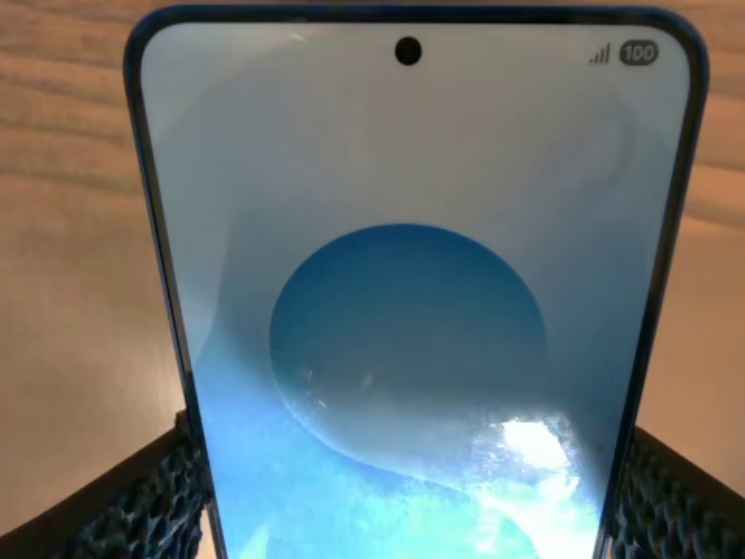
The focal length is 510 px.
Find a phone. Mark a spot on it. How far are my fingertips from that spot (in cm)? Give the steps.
Where the fingertips would meet: at (405, 458), depth ~ 9.5 cm
Phone: at (415, 162), depth ~ 7.0 cm
Ahead = object depth - fingertip depth = 7.0 - 9.5 = -2.5 cm
Right of the fingertips ~ 0.2 cm
Down from the fingertips ~ -5.0 cm
Total distance = sqrt(ahead**2 + right**2 + down**2) = sqrt((-2.5)**2 + 0.2**2 + (-5.0)**2) = 5.6 cm
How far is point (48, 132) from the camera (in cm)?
15.0
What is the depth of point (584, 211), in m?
0.071
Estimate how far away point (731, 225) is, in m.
0.191
